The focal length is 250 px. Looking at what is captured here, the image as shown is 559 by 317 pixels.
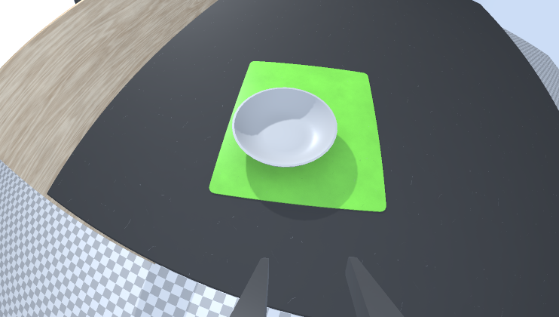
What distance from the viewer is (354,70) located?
1.487 ft

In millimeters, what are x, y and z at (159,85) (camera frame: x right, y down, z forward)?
(-225, -135, 425)

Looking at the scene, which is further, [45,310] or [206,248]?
[45,310]

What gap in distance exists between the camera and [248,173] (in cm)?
32.3

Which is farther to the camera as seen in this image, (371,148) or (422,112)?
(422,112)

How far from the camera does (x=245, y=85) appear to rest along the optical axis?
41.9cm

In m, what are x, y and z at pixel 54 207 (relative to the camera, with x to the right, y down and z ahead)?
(-1.352, 0.304, 1.087)

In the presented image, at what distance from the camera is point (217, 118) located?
377 mm

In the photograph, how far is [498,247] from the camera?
0.26 metres

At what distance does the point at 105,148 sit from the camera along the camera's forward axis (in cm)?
34.4

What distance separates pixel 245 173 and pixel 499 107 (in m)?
0.57

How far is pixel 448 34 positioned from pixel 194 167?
80.4 centimetres

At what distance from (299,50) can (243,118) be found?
0.23 metres

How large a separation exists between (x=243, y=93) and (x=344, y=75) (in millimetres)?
187

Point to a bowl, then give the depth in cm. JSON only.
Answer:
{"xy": [284, 127], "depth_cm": 36.2}

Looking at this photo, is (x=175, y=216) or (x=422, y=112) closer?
(x=175, y=216)

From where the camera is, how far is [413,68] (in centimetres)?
47.2

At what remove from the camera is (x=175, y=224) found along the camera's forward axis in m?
0.28
